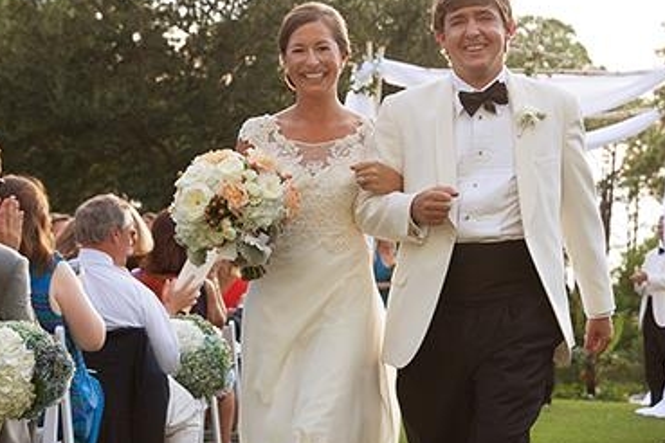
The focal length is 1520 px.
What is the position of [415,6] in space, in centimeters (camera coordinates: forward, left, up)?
(3119, -171, 442)

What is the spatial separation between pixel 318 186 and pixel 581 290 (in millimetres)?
1110

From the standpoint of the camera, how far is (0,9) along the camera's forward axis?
32.8 meters

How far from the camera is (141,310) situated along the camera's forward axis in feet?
26.8

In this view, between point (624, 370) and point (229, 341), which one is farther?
point (624, 370)

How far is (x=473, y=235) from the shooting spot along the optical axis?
533 cm

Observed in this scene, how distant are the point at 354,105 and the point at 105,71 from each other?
1702cm

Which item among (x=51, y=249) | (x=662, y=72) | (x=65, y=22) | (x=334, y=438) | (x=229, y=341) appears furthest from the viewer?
(x=65, y=22)

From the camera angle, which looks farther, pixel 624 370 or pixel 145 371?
pixel 624 370

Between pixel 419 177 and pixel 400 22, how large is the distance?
26001 millimetres

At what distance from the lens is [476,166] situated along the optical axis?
17.7ft

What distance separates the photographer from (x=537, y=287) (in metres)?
5.37

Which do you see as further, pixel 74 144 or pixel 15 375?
pixel 74 144

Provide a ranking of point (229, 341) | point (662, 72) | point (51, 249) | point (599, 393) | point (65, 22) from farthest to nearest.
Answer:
point (65, 22)
point (599, 393)
point (662, 72)
point (229, 341)
point (51, 249)

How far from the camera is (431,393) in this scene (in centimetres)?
549

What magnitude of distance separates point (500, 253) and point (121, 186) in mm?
26081

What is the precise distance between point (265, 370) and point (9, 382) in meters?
1.00

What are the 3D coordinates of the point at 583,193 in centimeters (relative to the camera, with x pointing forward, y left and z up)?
(545, -90, 10)

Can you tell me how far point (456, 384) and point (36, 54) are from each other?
1033 inches

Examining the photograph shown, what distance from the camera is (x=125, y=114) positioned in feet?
98.5

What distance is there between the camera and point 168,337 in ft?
27.2

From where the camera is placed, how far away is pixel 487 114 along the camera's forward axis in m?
5.43

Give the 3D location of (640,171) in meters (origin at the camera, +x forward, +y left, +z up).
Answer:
(47.04, -9.62, 1.55)
